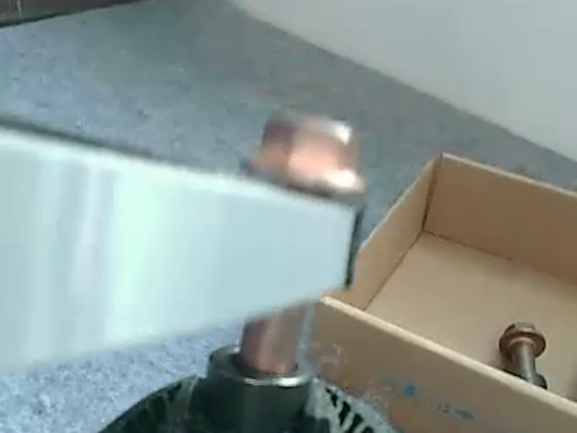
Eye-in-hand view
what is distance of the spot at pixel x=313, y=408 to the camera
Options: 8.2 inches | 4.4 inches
4.4 inches
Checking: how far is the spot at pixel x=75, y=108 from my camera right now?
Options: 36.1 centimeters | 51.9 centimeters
51.9 centimeters
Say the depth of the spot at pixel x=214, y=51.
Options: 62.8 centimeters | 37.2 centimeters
62.8 centimeters
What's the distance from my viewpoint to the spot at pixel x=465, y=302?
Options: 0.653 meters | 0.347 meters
0.347 meters
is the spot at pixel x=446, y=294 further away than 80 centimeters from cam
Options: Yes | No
No
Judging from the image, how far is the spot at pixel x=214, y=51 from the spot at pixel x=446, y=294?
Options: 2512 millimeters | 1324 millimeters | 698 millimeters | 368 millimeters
368 millimeters
